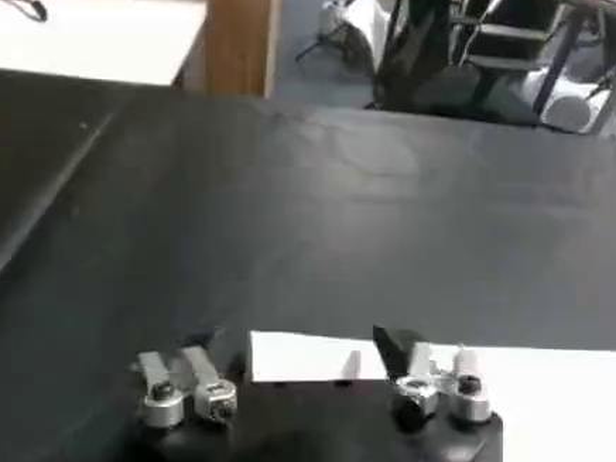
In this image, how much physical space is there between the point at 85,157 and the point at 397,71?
155.1 centimetres

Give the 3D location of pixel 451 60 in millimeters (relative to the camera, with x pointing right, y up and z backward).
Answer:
(474, 568, -1568)

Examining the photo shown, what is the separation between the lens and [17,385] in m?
0.211

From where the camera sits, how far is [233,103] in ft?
1.634

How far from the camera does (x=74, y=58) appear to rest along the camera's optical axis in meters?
0.582

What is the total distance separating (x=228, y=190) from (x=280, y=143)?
96 millimetres

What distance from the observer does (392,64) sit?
5.954 ft

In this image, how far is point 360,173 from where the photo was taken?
1.369ft

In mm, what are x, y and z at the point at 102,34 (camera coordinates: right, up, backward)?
(-309, 295, -675)

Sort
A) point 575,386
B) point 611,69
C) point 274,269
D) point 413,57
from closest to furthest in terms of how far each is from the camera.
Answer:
point 575,386
point 274,269
point 413,57
point 611,69

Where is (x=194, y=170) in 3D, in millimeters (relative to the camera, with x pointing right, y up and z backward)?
(-95, 51, -382)

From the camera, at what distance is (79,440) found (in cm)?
19.6

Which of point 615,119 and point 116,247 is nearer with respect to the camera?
point 116,247

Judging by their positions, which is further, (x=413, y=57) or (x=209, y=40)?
(x=413, y=57)

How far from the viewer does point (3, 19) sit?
67.1cm

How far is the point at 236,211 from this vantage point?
1.133 ft

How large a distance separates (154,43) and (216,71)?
1.379 ft

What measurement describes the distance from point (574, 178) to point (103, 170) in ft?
1.425

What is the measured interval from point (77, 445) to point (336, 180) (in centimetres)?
27.8

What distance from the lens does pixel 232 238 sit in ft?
1.048

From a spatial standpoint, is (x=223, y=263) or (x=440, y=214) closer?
(x=223, y=263)

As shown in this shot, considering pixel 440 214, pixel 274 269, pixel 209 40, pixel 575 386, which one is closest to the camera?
pixel 575 386

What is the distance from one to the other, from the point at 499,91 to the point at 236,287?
1.708m
